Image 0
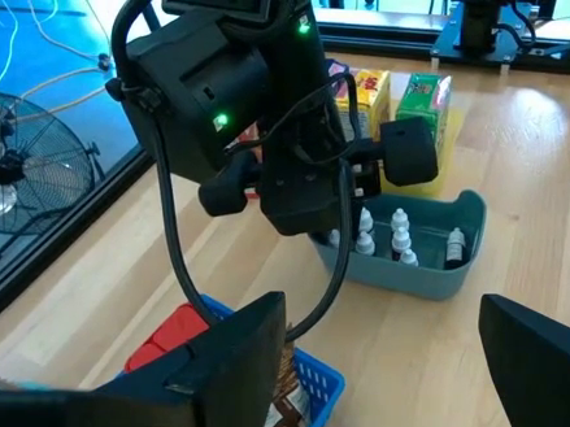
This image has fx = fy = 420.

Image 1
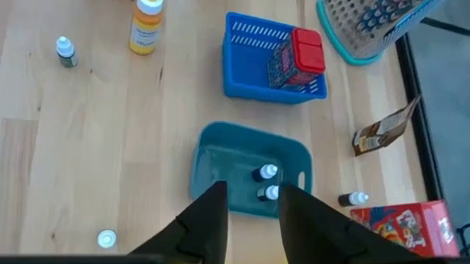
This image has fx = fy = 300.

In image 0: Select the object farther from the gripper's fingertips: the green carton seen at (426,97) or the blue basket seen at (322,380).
The green carton.
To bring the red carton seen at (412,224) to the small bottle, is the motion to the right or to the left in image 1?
Left.
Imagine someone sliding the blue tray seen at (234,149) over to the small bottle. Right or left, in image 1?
Left.
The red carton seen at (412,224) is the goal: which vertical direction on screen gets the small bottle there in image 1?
Down.
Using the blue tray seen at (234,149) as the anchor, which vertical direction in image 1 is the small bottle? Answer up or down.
Up.
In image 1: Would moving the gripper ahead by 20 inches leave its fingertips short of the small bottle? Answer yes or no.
No.
